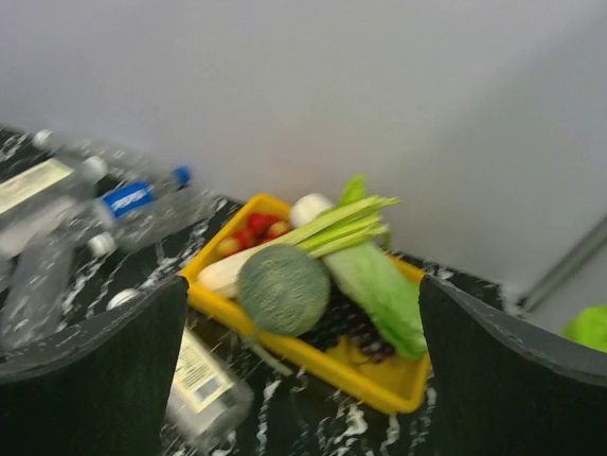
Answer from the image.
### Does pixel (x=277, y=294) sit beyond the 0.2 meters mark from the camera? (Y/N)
Y

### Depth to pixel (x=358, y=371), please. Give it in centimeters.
60.8

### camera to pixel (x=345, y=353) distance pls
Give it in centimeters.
62.5

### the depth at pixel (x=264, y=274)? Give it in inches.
19.6

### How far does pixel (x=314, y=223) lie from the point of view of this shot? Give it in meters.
0.602

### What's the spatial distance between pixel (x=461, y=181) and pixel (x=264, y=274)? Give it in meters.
0.382

